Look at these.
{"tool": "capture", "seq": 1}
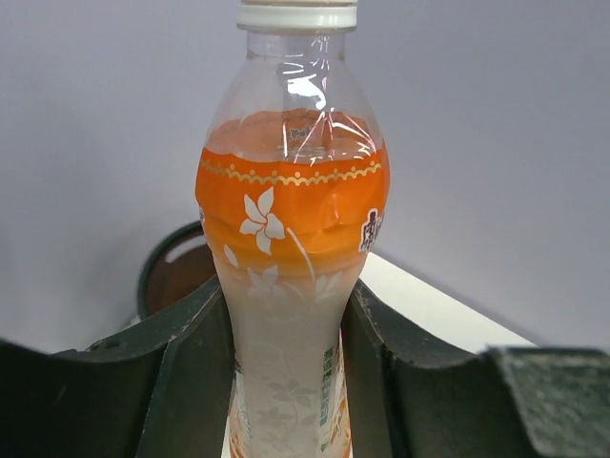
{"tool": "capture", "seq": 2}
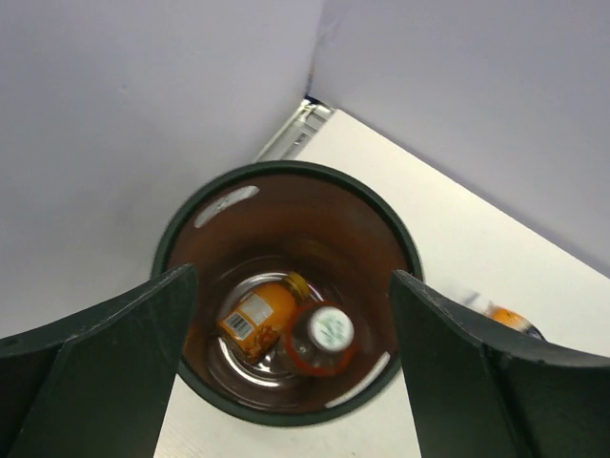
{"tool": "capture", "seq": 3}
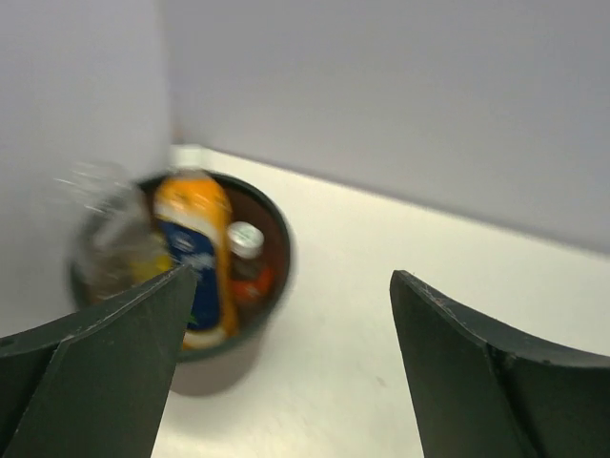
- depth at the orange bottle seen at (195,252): 34 centimetres
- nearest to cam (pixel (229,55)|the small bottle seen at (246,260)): the small bottle seen at (246,260)
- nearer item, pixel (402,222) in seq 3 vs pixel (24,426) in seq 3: pixel (24,426) in seq 3
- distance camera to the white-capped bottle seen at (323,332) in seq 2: 27 centimetres
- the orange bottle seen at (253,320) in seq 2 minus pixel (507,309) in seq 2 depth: -12 centimetres
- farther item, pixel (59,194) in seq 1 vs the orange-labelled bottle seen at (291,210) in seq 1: pixel (59,194) in seq 1
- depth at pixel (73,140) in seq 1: 35 centimetres
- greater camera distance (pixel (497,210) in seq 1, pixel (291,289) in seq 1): pixel (497,210) in seq 1
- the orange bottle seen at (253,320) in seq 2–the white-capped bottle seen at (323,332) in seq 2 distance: 16 centimetres
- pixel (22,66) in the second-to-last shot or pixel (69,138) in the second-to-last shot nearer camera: pixel (22,66) in the second-to-last shot
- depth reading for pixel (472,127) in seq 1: 53 centimetres
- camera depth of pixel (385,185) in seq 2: 59 centimetres
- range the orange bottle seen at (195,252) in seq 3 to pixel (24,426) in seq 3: 28 centimetres
